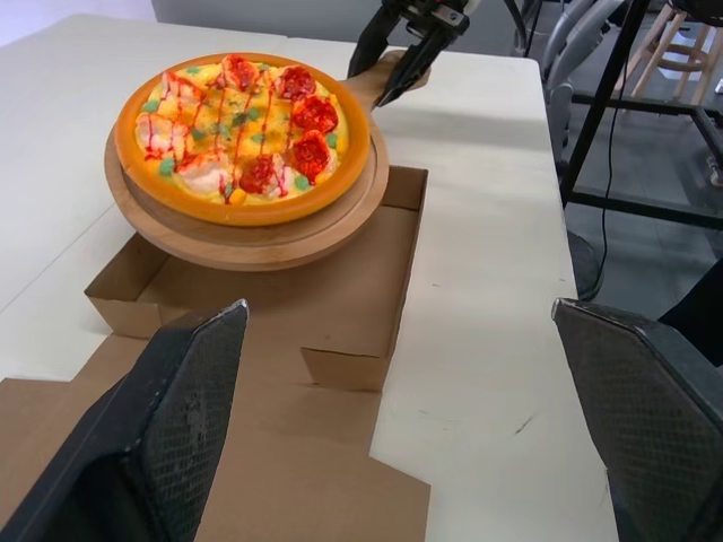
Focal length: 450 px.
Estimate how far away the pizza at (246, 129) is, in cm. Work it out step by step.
True span ≈ 14.1 cm
Edge pixels: (134, 143), (345, 118)
Span in pixels = √((345 - 134)² + (143 - 118)²) = 212 px
Depth = focal length · true span / span in pixels = 450 · 14.1 / 212 = 29.9 cm
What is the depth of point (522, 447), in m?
0.257
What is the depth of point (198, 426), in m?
0.070
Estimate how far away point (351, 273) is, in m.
0.339
